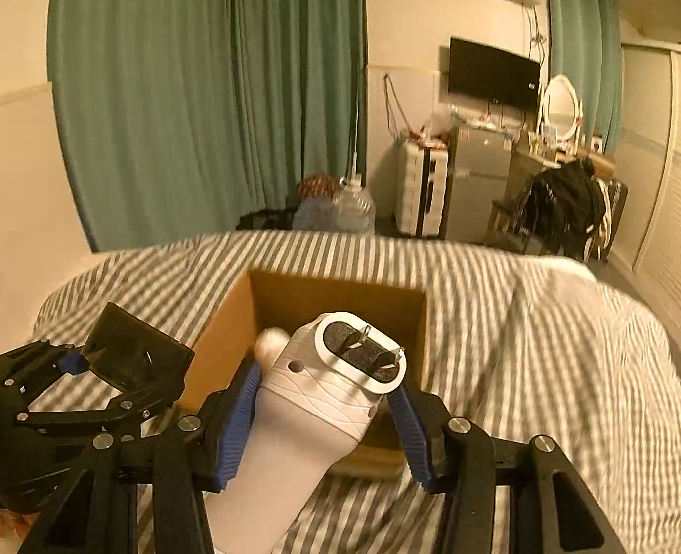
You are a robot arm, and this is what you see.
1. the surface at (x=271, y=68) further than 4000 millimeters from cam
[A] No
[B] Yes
A
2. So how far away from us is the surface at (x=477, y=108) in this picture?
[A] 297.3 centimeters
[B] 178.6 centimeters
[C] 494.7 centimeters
B
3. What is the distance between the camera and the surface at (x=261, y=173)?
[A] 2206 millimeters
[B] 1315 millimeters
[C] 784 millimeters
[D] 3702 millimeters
A
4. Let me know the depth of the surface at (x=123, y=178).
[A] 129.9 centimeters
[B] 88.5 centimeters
B
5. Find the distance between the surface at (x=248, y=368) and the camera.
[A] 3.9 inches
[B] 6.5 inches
A
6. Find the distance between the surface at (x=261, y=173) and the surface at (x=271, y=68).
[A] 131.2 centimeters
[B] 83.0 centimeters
B
